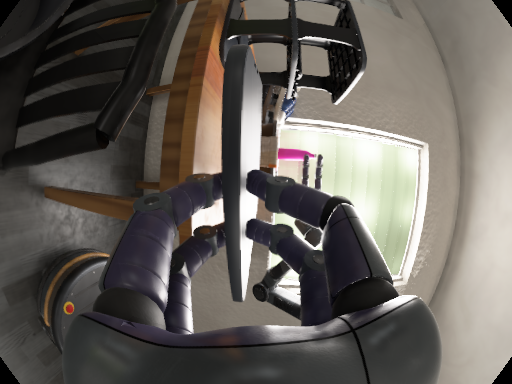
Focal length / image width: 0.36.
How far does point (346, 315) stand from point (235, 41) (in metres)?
0.517

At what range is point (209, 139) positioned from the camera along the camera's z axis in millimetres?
315

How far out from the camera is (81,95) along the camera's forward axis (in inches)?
5.48

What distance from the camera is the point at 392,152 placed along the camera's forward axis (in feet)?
3.325

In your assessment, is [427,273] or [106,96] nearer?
[106,96]

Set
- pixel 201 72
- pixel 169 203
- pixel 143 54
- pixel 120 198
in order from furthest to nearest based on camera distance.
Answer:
pixel 120 198
pixel 201 72
pixel 143 54
pixel 169 203

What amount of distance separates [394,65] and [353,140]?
2.452ft

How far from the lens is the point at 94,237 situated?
26.09 inches

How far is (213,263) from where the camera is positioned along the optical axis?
3.553 feet

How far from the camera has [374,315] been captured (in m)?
0.028

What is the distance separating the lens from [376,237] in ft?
3.534

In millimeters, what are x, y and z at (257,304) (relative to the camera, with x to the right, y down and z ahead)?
(10, 760, 1079)

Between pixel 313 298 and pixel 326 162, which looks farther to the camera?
pixel 326 162

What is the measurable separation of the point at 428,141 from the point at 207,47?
1.480 metres

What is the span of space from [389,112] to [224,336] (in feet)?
4.439

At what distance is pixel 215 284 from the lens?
1.095 meters

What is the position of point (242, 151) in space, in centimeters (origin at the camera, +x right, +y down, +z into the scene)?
(-0.8, -2.3, 10.1)

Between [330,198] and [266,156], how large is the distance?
1.781 feet

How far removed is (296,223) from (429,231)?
1185 millimetres

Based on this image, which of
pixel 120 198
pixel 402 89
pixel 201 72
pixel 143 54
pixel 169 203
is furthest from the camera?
pixel 402 89

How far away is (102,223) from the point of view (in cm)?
72.7

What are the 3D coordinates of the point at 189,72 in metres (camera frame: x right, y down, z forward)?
(-0.133, -0.239, 0.295)
